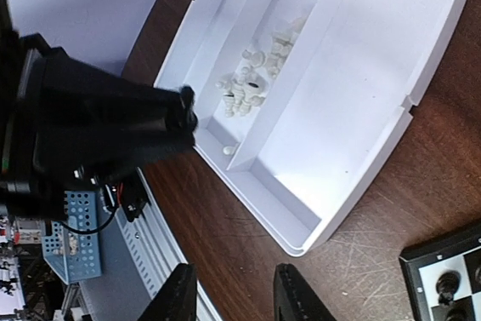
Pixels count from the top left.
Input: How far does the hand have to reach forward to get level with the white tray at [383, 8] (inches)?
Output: Along the gripper's pointing direction, the white tray at [383, 8] lies ahead of the fingertips by 6.4 inches.
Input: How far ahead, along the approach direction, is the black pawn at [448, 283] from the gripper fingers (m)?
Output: The forward offset of the black pawn at [448, 283] from the gripper's fingertips along the gripper's axis is 0.018 meters.
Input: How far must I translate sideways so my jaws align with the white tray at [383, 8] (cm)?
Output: The TCP must translate sideways to align with the white tray at [383, 8], by 12.5 centimeters to the right.
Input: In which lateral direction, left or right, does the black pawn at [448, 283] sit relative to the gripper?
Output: Aligning the TCP with the black pawn at [448, 283] requires a shift to the right.
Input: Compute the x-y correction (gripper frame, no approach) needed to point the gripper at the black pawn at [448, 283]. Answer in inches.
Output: Aligning the claw with the black pawn at [448, 283] in the end effector's frame takes 5.7 inches to the right and 2.6 inches down.
